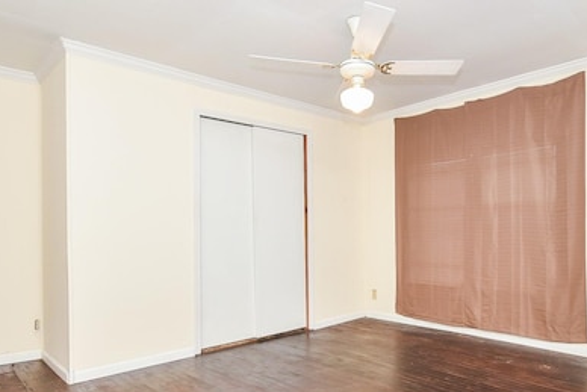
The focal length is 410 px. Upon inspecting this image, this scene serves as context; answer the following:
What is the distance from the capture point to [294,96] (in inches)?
183

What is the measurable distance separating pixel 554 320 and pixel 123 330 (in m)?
3.82

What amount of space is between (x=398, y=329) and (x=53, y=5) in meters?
4.20

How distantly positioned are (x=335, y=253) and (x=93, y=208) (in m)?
2.71

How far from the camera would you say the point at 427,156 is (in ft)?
15.3

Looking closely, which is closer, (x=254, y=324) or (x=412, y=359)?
(x=412, y=359)

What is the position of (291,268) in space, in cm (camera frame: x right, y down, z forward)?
(0, 85, 480)

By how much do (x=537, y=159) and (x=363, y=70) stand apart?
2.21 m

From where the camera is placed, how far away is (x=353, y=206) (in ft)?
17.8

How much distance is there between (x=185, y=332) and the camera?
3.96 meters

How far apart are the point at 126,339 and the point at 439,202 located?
3.36m

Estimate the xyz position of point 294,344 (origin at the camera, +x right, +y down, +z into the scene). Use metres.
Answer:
(0.03, 1.56, 4.27)

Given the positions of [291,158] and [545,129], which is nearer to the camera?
[545,129]

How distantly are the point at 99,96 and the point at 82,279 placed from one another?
1.47 m

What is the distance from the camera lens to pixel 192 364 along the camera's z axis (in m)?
3.75

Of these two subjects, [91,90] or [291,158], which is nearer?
[91,90]

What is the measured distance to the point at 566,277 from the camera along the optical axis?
11.1 ft

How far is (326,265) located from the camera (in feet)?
16.6

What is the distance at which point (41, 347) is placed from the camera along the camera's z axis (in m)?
4.14

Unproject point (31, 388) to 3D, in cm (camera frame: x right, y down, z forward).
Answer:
(-195, 147, 337)

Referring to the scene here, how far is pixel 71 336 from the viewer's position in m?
3.43
